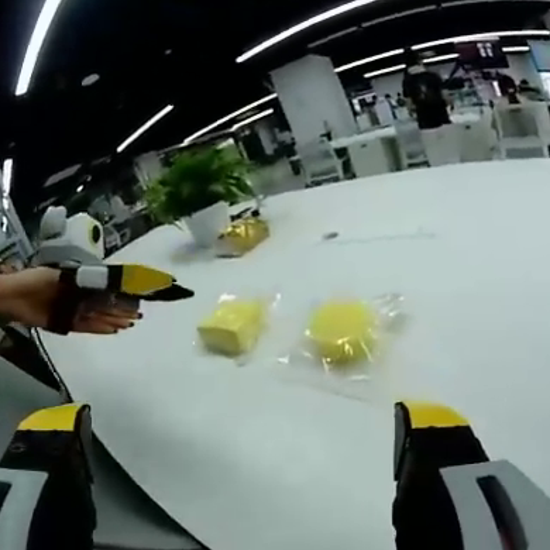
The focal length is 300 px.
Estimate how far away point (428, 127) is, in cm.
210.3
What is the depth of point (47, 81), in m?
2.483
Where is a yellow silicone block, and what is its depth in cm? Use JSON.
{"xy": [229, 332], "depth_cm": 39.7}
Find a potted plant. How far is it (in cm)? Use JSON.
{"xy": [206, 179], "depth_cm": 88.6}
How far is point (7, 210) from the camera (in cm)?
189.0
